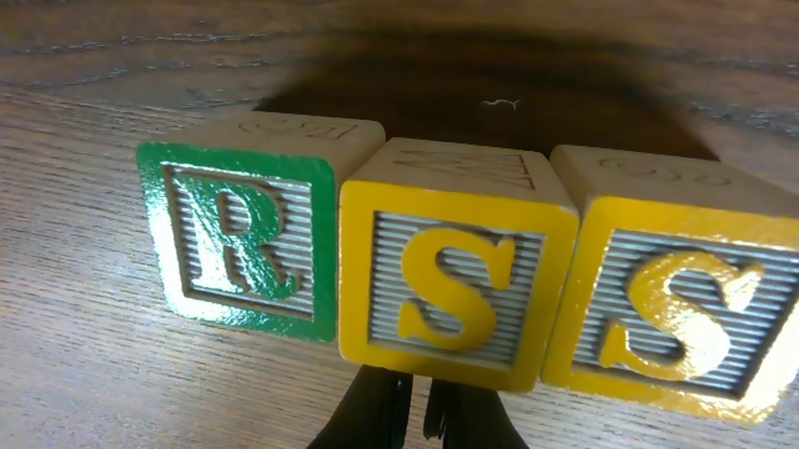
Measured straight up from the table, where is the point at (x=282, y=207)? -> It's 30 millimetres up.
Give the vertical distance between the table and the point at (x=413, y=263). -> Its height is 30 millimetres.
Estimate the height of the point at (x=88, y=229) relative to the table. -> Its height is 0 millimetres.
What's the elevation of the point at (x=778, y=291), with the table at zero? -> It's 30 millimetres up.
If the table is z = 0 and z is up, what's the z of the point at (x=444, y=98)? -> It's 0 millimetres up.
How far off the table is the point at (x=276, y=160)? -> Its height is 30 millimetres.
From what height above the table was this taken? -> The camera is at 79 millimetres.
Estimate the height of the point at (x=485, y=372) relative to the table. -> It's 31 millimetres up.
